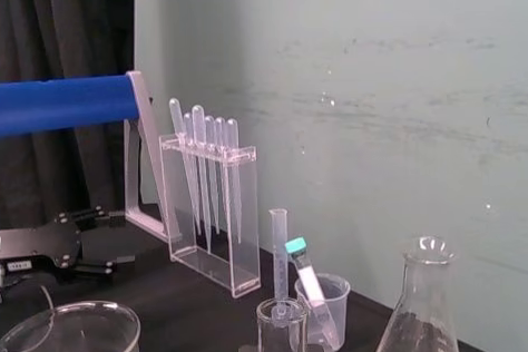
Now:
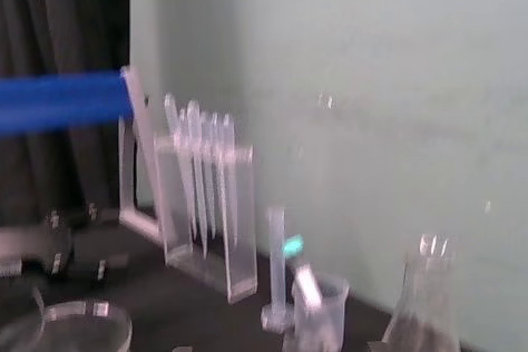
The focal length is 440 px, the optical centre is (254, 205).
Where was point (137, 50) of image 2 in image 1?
[141, 52]
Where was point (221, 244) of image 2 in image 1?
[225, 242]
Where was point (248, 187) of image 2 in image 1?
[252, 188]
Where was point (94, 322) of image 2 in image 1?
[103, 318]
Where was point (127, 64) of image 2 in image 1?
[132, 67]
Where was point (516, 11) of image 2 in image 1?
[516, 15]
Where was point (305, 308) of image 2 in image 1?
[307, 305]
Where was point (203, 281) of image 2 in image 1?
[207, 277]
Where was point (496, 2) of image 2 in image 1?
[496, 6]
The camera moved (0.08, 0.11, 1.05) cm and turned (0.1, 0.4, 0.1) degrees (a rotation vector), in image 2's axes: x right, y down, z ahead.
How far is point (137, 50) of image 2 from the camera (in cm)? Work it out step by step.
Same point in image 1: (141, 52)
Lens distortion: small
Corrected for the turn = (141, 52) rotated by (-0.1, -0.4, -0.1) degrees = (138, 53)
Shift in y = 53 - 50 = 3 px, too small to triangulate
Depth ≈ 145.7 cm
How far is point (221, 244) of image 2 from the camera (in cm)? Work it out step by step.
Same point in image 1: (225, 242)
Lens distortion: small
Corrected for the turn = (225, 242) rotated by (-0.1, -0.4, -0.1) degrees = (222, 243)
Shift in x = 222 - 221 = 1 px, too small to triangulate
Depth ≈ 69.7 cm
